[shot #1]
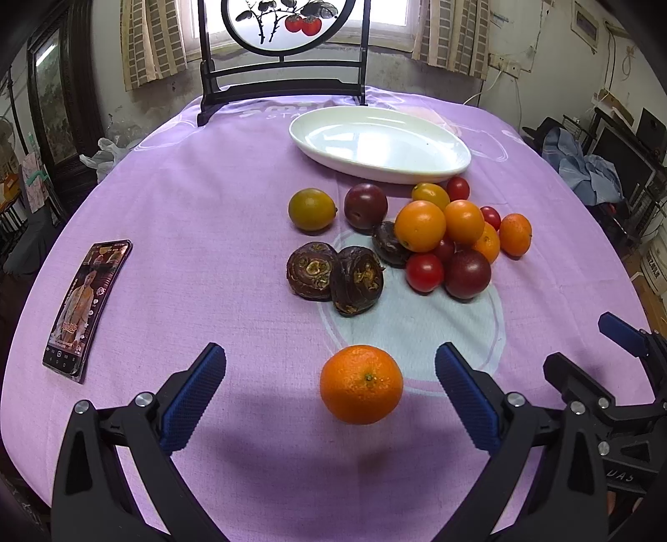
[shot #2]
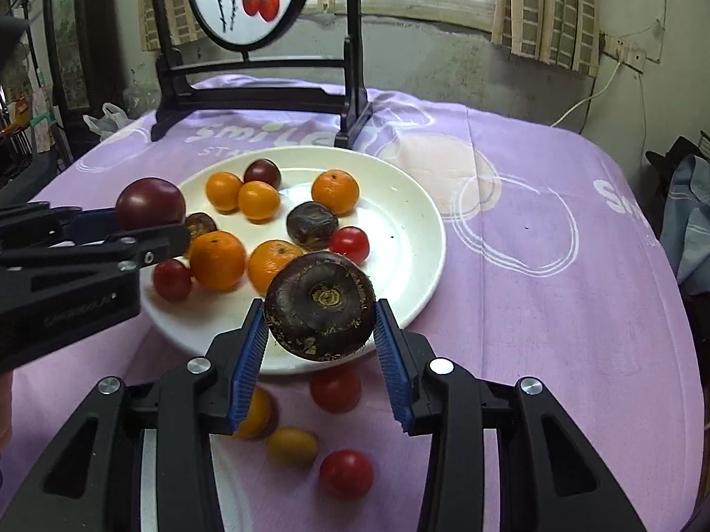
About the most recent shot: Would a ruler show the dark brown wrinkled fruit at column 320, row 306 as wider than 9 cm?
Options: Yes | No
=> No
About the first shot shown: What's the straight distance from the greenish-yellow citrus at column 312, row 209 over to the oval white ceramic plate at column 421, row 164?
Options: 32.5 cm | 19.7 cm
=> 19.7 cm
